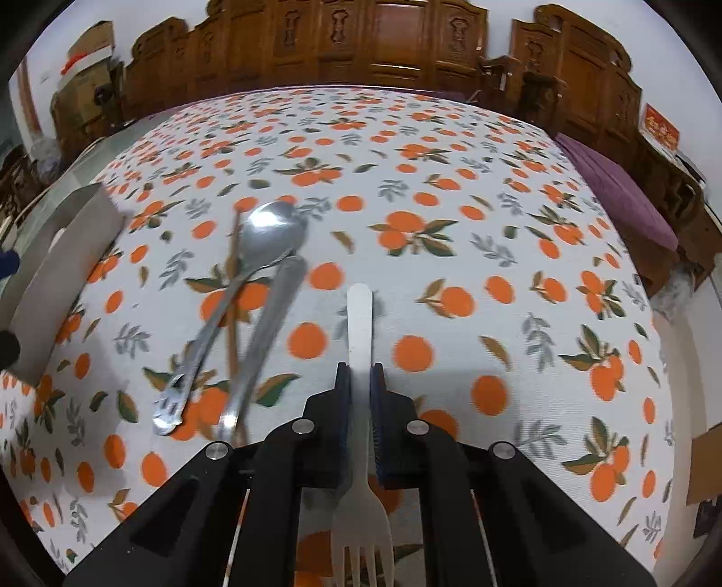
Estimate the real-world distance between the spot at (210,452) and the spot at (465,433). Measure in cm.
10.7
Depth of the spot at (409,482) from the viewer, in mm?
65
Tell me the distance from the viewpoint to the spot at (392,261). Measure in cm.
17.3
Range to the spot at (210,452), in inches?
2.4
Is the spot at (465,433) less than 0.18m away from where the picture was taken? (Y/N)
Y.
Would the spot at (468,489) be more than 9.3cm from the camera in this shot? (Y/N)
N.
